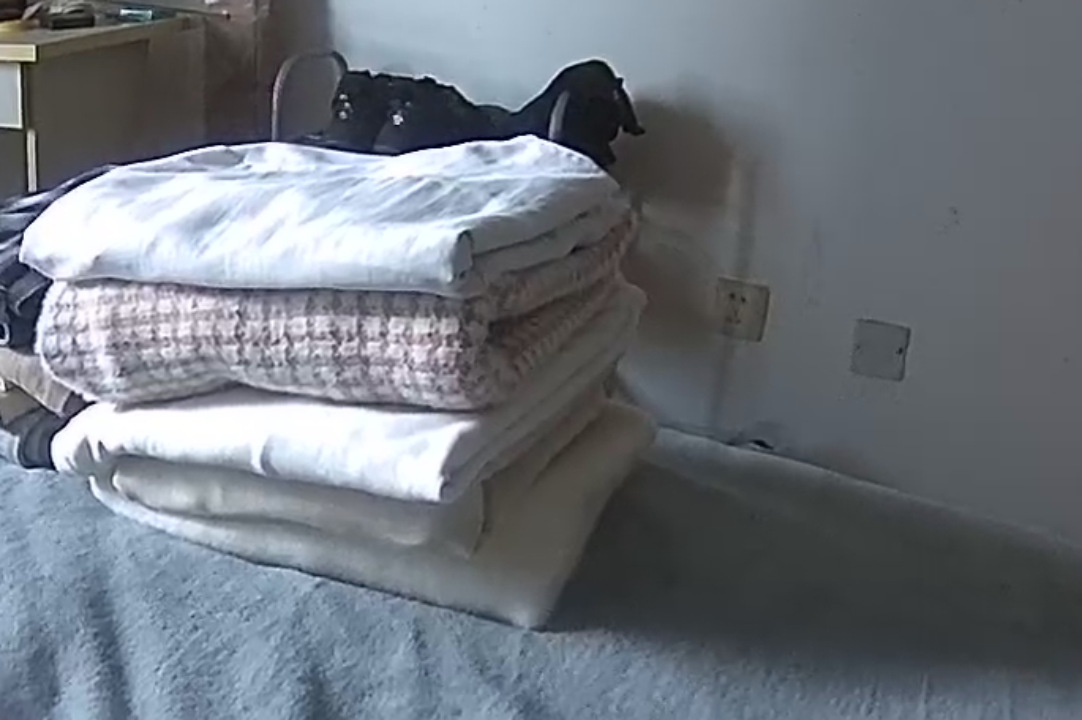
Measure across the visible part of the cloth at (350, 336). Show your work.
Physical size ≈ 32.0 cm
Opposite edges: (57, 371), (603, 307)
Size in pixels = √((603 - 57)² + (371 - 307)²) = 550 px
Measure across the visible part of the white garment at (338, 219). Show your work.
Physical size ≈ 35.2 cm
Opposite edges: (30, 227), (626, 213)
Size in pixels = √((626 - 30)² + (227 - 213)²) = 596 px
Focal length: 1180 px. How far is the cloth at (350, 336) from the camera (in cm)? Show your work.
Distance from the camera = focal length × physical size / size in pixels = 1180 × 32.0 / 550 = 68.7 cm
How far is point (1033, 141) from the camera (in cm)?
153.2
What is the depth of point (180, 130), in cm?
190.7
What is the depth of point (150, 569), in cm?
67.0
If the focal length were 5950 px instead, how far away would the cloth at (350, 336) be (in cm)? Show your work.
Distance from the camera = focal length × physical size / size in pixels = 5950 × 32.0 / 550 = 346.2 cm
